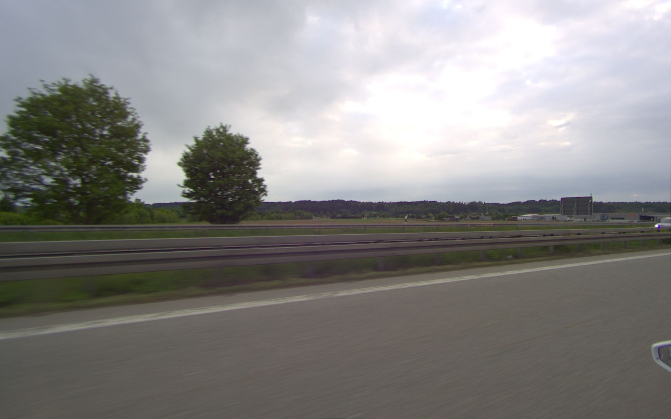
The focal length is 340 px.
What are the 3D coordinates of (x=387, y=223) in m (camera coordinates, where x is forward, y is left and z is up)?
(28.14, -4.04, -0.88)

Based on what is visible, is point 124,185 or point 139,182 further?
point 139,182

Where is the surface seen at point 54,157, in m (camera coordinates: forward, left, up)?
(23.37, 19.25, 3.54)

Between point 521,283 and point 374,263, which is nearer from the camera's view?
point 521,283

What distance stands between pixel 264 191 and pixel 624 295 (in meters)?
24.8

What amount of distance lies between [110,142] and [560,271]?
2550 cm

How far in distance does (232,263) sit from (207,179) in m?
20.6

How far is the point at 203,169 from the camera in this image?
2544cm

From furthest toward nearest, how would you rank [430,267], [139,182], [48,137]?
[139,182], [48,137], [430,267]

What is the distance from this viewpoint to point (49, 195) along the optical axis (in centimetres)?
2132

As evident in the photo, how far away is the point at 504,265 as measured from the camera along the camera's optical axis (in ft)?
31.2

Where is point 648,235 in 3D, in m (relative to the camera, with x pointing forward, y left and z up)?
(16.69, -15.06, -1.09)

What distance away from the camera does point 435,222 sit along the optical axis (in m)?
30.9

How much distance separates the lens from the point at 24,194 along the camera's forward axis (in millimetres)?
22894

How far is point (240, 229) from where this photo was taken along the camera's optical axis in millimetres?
22742

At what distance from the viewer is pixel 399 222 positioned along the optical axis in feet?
94.1

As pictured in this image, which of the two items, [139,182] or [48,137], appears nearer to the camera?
[48,137]

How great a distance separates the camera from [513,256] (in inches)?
465

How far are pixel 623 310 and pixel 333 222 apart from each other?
2063cm

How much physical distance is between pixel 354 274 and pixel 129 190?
2269 cm

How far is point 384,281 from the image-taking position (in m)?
7.21

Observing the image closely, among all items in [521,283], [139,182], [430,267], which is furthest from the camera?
[139,182]

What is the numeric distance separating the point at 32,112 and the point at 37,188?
190 inches
